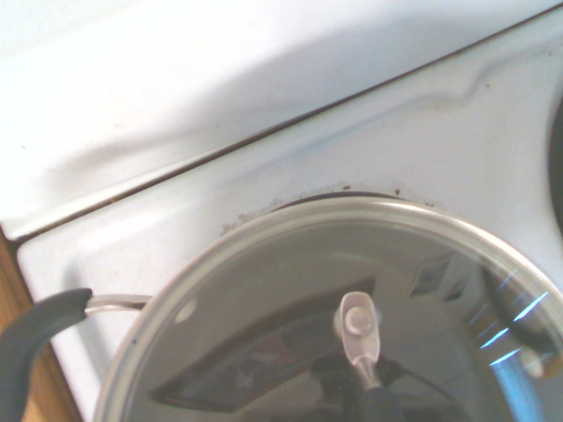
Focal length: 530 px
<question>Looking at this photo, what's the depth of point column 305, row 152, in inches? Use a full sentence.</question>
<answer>The z-distance from the camera to point column 305, row 152 is 11.4 in.</answer>
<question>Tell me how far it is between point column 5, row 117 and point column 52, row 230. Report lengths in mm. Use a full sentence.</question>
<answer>The distance separating point column 5, row 117 and point column 52, row 230 is roughly 83 mm.</answer>
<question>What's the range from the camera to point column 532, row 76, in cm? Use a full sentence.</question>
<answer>Along the camera's viewing axis, point column 532, row 76 is 30.7 cm out.</answer>
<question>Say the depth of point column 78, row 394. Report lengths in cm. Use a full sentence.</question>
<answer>Seen from the camera, point column 78, row 394 lies at a depth of 26.7 cm.</answer>
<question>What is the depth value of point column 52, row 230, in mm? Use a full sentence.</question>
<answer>In camera coordinates, point column 52, row 230 has a depth of 270 mm.</answer>
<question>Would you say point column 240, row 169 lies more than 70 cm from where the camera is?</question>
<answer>No.</answer>
